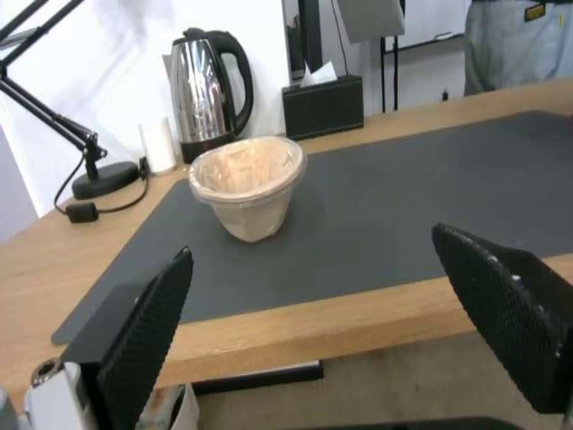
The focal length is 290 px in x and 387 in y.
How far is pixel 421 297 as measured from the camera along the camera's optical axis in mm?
235

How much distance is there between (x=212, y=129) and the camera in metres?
0.708

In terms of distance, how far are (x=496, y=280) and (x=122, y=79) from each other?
37.07 inches

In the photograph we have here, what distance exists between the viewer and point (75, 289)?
34.6 centimetres

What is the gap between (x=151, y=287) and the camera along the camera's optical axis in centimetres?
8.7

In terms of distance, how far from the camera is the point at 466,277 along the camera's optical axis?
0.102 m

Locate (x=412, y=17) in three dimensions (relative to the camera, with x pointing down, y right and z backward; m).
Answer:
(-1.277, 1.076, -2.442)

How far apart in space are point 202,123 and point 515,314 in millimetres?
695

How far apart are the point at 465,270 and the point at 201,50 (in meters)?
0.694

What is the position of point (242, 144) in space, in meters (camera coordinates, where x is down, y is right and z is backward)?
(-0.091, -0.069, -0.475)

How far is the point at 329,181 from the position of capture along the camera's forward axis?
0.470 meters

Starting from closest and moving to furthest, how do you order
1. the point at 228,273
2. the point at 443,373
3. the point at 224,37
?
1. the point at 228,273
2. the point at 224,37
3. the point at 443,373

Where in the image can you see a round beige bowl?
[247, 185]

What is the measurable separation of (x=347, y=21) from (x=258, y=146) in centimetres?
171.3

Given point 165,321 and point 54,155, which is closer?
point 165,321

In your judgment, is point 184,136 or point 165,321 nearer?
point 165,321

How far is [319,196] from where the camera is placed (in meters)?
0.434

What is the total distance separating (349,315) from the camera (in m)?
0.234
